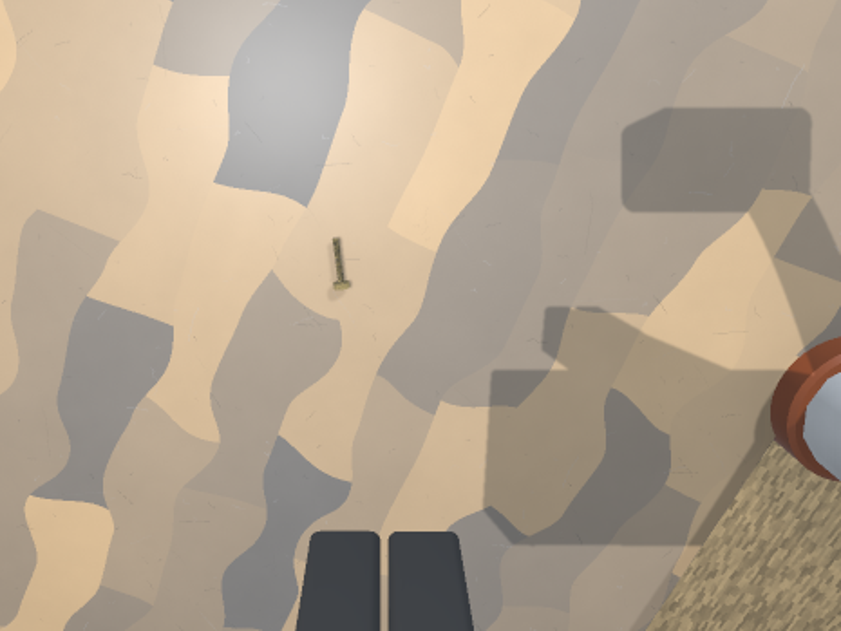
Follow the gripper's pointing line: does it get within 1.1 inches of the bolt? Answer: No
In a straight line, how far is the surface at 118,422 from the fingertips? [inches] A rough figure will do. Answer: 14 inches
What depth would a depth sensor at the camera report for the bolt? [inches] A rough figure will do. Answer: 14 inches
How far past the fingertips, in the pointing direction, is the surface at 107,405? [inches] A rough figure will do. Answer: 11 inches
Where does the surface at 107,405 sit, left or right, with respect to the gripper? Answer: Left
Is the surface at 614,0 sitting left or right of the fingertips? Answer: Right
